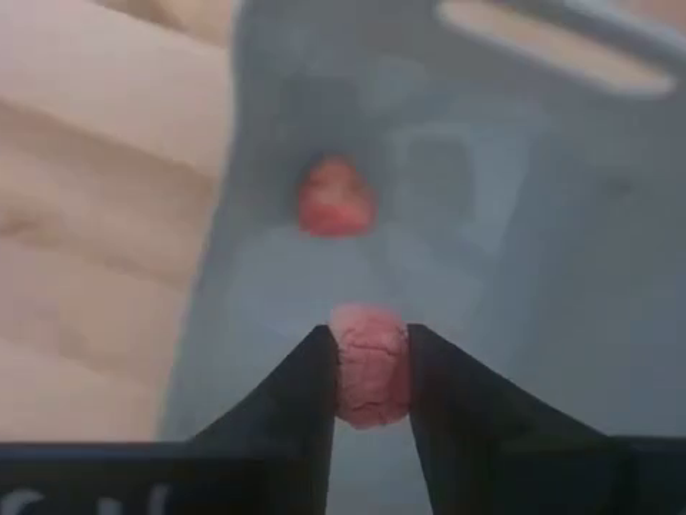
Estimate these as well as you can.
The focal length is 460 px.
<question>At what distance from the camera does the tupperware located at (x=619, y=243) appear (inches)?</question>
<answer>7.5 in.</answer>
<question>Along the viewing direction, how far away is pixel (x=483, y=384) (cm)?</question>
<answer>7.5 cm.</answer>
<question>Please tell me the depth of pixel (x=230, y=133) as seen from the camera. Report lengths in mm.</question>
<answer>172 mm.</answer>
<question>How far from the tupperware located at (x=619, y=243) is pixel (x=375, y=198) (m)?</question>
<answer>0.102 m.</answer>
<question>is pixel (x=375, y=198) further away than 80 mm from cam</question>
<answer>Yes.</answer>
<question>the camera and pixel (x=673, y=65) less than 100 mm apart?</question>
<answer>No.</answer>
